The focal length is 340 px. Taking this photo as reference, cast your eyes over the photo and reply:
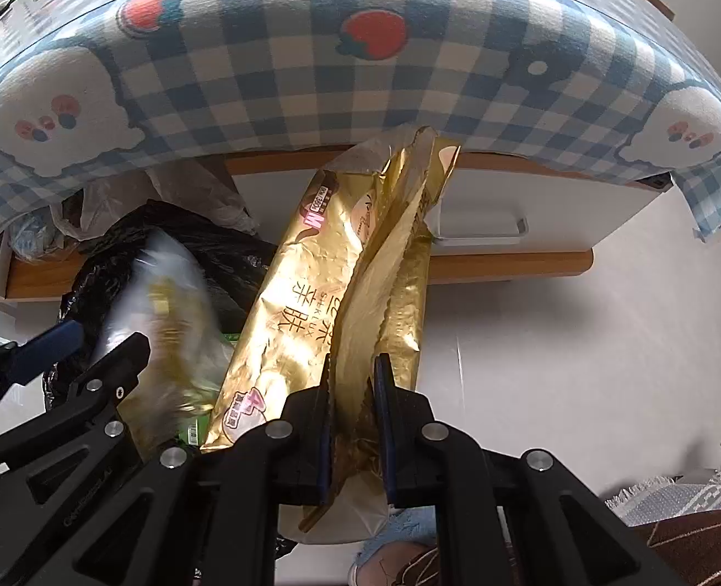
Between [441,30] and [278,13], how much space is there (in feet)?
0.177

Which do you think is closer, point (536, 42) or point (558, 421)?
point (536, 42)

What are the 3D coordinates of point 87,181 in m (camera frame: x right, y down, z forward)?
(-0.158, -0.063, 0.141)

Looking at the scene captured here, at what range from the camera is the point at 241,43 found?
86 millimetres

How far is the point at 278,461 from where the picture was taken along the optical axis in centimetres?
6.9

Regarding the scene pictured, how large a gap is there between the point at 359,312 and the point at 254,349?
5.2cm

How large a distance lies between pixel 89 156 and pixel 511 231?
1.107 feet

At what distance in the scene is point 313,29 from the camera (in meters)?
0.085

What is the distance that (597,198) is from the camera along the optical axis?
0.255 meters

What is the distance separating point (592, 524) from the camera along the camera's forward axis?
0.141 feet

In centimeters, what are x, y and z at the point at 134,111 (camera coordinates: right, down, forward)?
(-9.5, -7.5, 10.3)

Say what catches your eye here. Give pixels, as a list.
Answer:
- large gold foil package (330, 297)
- grey patterned rug (716, 483)

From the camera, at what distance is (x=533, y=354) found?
0.510 meters

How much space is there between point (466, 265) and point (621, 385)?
459mm

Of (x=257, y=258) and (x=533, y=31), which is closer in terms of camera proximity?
(x=533, y=31)

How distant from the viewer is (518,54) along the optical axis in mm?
92

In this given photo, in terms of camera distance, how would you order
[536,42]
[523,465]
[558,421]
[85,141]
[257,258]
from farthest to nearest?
[558,421], [257,258], [85,141], [536,42], [523,465]

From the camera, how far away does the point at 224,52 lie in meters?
0.088
